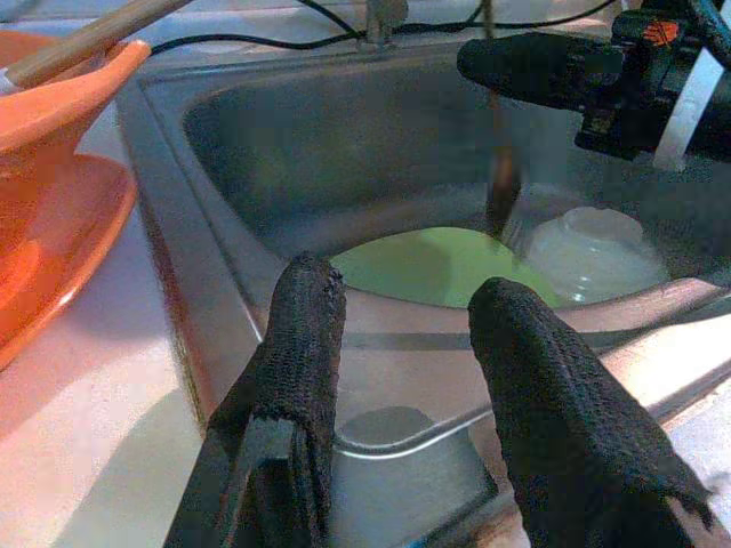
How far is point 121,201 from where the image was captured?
0.555 ft

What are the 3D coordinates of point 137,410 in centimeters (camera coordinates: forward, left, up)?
(12.9, 6.4, -3.6)

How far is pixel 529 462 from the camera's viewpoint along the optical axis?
0.232 ft

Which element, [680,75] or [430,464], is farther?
[680,75]

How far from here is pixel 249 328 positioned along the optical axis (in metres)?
0.147

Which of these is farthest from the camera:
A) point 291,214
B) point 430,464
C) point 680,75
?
point 291,214

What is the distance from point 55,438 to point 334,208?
399 mm

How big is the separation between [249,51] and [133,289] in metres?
0.375

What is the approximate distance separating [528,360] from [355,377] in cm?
6.1

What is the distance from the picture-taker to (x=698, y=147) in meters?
0.194

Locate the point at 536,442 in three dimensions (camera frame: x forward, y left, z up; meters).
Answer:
(0.069, -0.025, -0.024)

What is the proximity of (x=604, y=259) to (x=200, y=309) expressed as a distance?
0.388 metres

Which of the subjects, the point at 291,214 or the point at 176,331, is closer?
the point at 176,331

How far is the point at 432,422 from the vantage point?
114 millimetres

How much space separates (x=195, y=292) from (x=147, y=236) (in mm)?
53

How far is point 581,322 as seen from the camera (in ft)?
0.492

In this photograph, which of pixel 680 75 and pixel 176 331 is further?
pixel 680 75

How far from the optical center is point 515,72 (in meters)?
0.219

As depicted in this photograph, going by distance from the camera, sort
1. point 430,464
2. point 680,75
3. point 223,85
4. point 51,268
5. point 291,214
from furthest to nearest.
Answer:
1. point 291,214
2. point 223,85
3. point 680,75
4. point 51,268
5. point 430,464

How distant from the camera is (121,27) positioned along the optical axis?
0.440ft

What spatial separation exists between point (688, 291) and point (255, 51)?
444mm

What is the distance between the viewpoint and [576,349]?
72 millimetres

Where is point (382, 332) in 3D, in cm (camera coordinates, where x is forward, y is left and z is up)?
(14.0, -0.5, -1.6)
